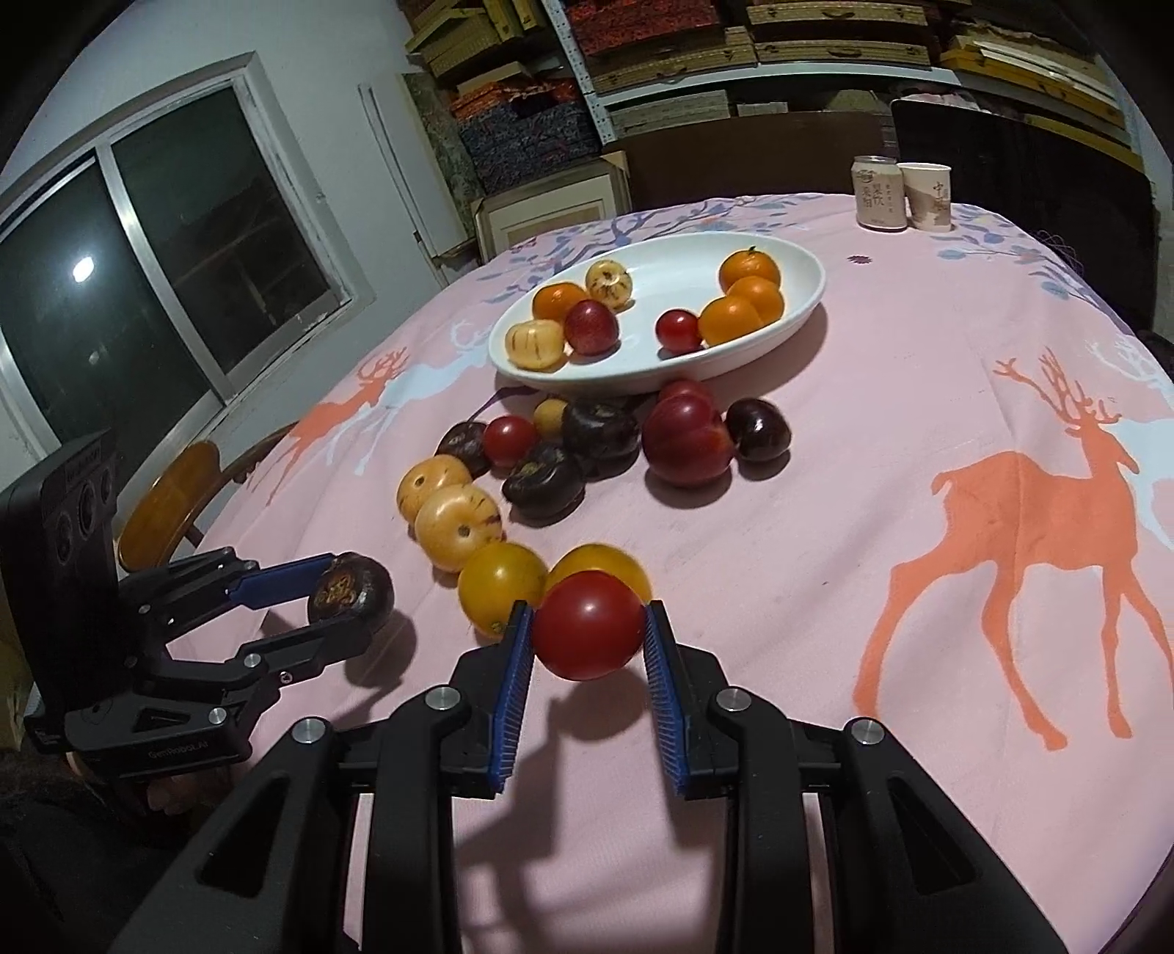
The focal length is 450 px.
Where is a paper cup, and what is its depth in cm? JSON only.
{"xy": [927, 220], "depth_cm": 34.2}
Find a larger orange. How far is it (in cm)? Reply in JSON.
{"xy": [748, 263], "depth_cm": 26.9}
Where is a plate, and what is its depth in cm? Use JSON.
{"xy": [674, 269], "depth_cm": 37.6}
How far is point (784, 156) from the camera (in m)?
0.948
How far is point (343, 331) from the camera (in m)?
1.250
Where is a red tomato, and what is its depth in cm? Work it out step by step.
Position in the image: (588, 621)
Edges: (547, 667), (627, 586)
Size in pixels = sqrt((627 - 547)^2 + (667 - 586)^2) = 114 px
Actual size ≈ 3.0 cm
Depth = focal length * actual size / size in pixels = 450 * 3.0 / 114 = 11.8 cm
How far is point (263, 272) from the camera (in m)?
1.077
